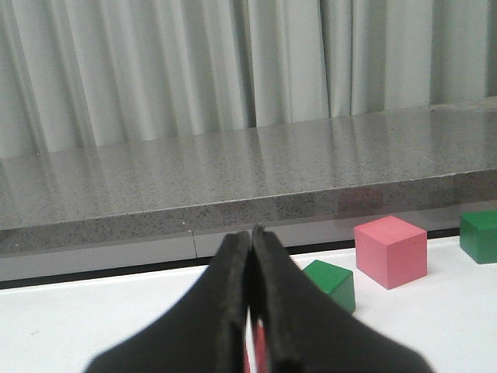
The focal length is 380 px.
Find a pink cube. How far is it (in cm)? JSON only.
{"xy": [390, 245], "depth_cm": 44.4}
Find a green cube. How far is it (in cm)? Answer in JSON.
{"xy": [331, 279], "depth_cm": 40.9}
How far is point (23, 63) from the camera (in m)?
1.137
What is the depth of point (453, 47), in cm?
115.4
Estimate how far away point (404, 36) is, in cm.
112.9
